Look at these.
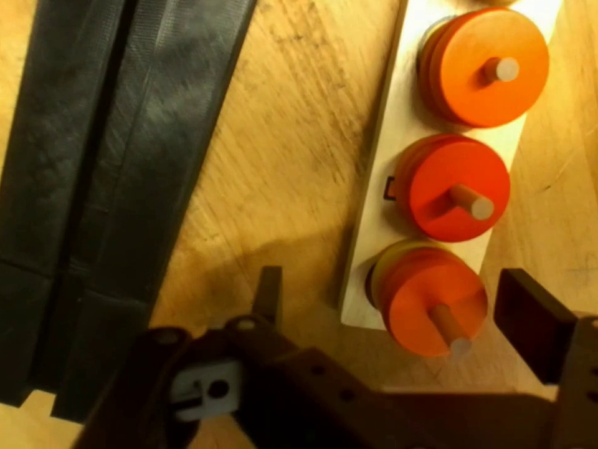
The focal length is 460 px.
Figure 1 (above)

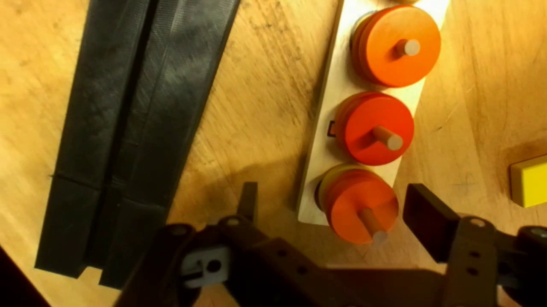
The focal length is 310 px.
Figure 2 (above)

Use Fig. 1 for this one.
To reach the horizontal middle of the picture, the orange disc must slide left.
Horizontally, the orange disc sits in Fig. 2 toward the right.
